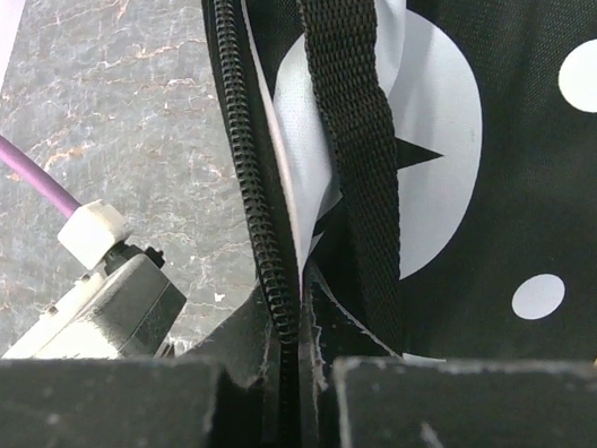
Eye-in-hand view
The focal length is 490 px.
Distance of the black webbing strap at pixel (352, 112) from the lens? 0.136 metres.
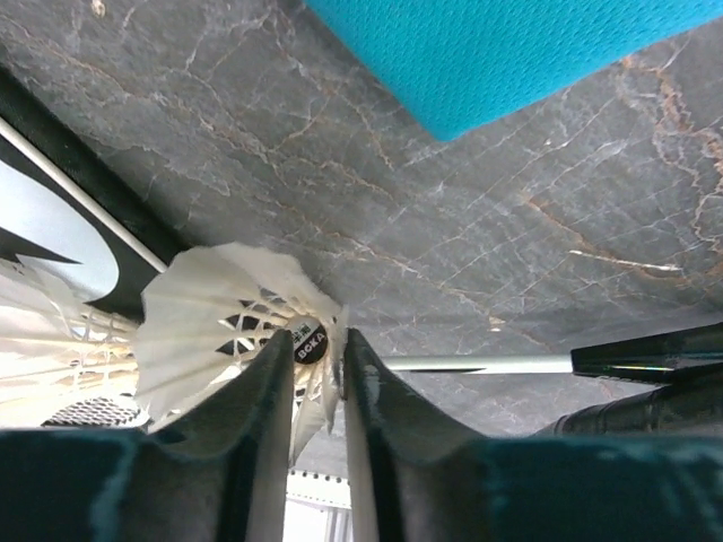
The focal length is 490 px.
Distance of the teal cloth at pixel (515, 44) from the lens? 0.086 metres.
